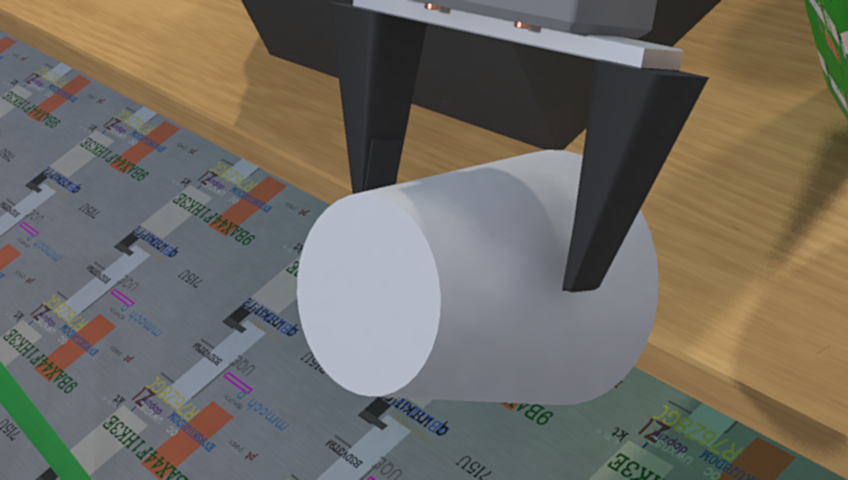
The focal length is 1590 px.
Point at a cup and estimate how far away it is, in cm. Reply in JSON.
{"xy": [472, 289], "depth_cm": 42.7}
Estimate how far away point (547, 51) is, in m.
0.781
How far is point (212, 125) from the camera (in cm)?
97.2
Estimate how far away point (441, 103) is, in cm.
86.4
